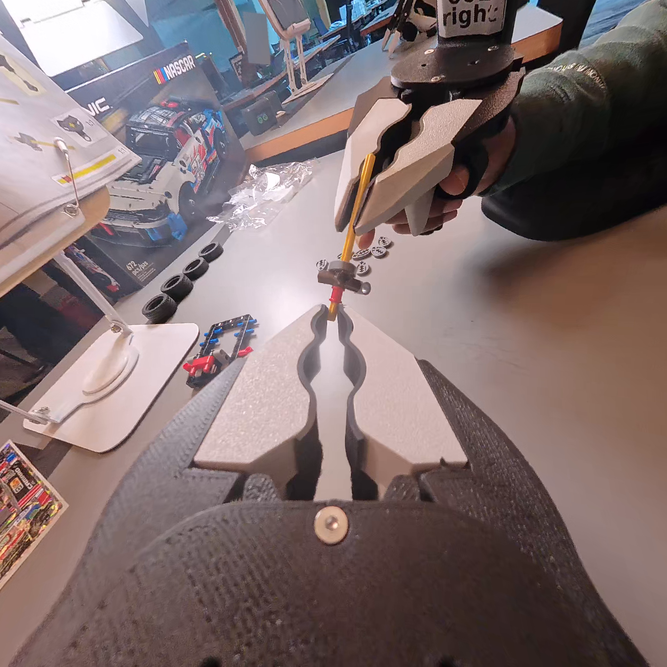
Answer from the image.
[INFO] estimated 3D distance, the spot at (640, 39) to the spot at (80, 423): 61 centimetres
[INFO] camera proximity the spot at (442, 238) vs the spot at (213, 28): the spot at (442, 238)
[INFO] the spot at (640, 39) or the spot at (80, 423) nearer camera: the spot at (640, 39)
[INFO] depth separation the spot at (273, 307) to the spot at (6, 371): 164 centimetres
